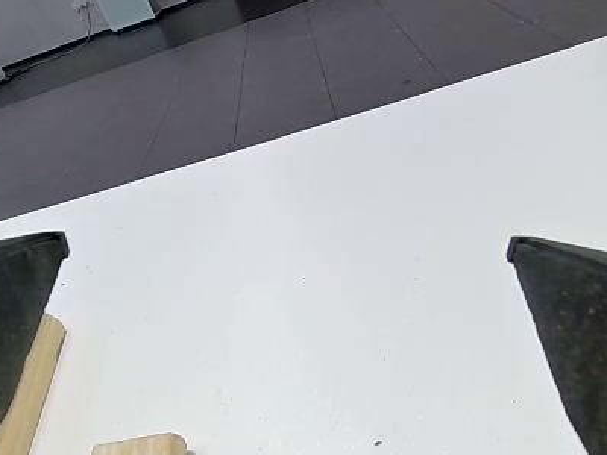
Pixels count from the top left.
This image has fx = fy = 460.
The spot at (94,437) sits 0.22 meters from the camera.
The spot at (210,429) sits 0.20 meters from the camera.
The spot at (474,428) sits 0.17 meters from the camera.
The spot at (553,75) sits 0.33 meters from the camera.
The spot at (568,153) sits 0.27 meters from the camera.
